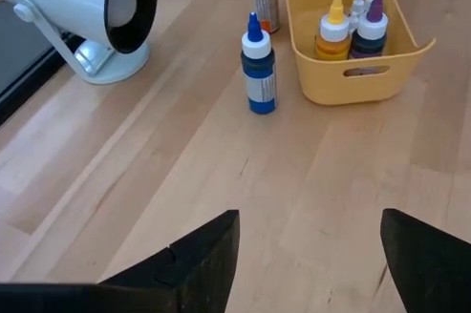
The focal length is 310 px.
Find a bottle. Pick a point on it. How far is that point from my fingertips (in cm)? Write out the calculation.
Where the fingertips would meet: at (303, 225), depth ≈ 11.0 cm
Bottle: at (258, 52), depth ≈ 29.5 cm
Forward = object depth - fingertip depth = 29.5 - 11.0 = 18.5 cm
Right of the fingertips ≈ -2.6 cm
Down from the fingertips ≈ -13.2 cm
Straight-line distance = √(forward² + right² + down²) = √(18.5² + (-2.6)² + (-13.2)²) = 22.9 cm
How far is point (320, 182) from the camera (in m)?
0.321
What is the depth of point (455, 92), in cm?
37.1
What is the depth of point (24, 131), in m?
0.376
